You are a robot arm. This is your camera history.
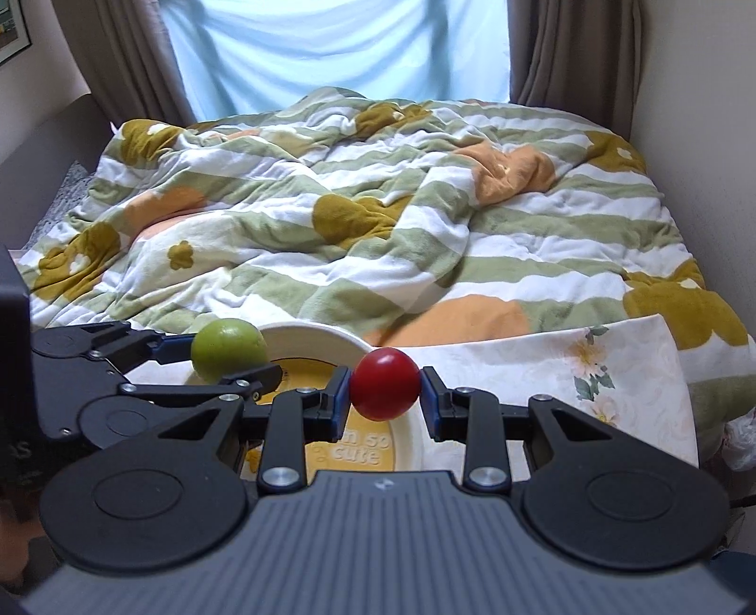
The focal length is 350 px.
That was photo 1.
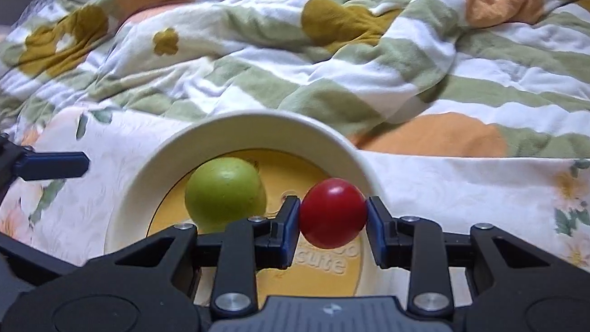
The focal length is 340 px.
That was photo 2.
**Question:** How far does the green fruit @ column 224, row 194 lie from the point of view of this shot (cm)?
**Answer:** Around 18.9 cm.

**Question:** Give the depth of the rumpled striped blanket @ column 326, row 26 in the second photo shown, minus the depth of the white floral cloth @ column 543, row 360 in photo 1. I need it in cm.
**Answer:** 31.6 cm.

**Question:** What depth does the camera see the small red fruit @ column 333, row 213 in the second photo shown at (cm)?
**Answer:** Around 12.5 cm.

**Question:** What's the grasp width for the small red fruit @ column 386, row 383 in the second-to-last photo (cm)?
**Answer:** Around 2.9 cm.

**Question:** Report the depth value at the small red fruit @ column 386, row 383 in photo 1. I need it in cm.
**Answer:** Around 12.6 cm.

